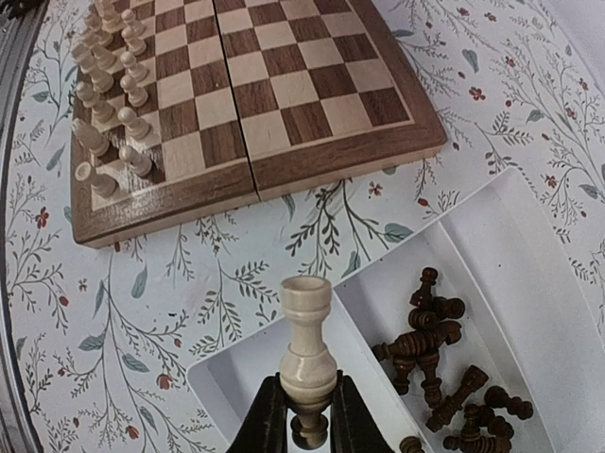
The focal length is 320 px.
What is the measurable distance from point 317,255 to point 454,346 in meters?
0.120

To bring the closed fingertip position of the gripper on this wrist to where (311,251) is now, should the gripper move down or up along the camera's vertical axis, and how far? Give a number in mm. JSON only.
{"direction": "up", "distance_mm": 34}

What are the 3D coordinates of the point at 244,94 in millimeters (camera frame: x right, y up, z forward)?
(-43, 94, 219)

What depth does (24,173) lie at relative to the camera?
23.3cm

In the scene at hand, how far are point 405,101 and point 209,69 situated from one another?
0.152 m

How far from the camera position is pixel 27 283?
209 millimetres

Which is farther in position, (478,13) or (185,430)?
(478,13)

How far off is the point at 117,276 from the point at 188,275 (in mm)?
60

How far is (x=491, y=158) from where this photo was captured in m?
0.239

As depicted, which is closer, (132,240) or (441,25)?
(132,240)

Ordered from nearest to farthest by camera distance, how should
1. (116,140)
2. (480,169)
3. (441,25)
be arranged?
(116,140) → (480,169) → (441,25)

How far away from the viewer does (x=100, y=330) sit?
204mm

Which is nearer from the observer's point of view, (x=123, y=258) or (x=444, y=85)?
(x=123, y=258)

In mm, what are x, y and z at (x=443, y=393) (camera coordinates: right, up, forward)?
(100, -121, 195)

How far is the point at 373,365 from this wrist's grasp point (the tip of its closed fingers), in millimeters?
111

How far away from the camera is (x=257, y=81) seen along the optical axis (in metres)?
0.222

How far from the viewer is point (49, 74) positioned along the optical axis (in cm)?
26.0

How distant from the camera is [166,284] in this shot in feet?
0.700

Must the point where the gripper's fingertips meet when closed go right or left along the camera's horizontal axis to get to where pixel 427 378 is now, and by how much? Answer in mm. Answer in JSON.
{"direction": "right", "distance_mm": 82}

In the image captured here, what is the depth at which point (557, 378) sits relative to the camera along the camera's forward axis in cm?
19.4

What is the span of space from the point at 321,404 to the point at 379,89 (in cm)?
21.4

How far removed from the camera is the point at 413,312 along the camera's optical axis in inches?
7.94

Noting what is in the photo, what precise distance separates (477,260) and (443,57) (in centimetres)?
19.5

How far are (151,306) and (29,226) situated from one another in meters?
0.153

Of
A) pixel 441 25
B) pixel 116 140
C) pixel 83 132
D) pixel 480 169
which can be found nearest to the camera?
pixel 83 132

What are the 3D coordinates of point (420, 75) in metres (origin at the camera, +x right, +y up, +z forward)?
(0.104, 0.134, 0.256)

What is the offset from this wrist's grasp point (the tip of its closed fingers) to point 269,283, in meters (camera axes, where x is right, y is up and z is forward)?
(-0.024, 0.012, 0.122)
